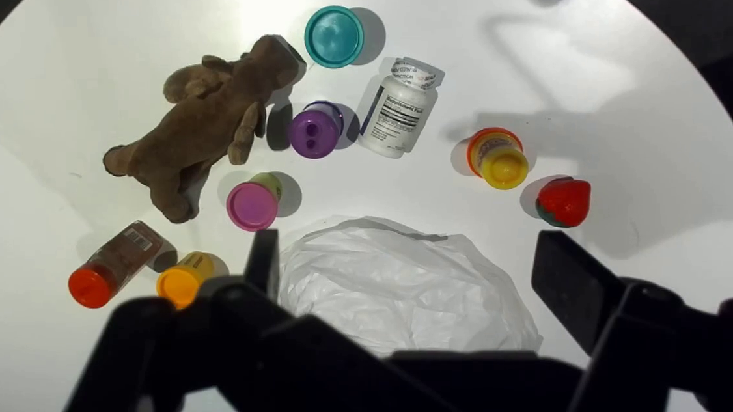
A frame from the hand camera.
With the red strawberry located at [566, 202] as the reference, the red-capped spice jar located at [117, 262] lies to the left in the picture.
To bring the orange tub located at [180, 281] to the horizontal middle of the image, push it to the right.
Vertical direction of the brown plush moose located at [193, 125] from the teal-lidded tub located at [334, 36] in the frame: down
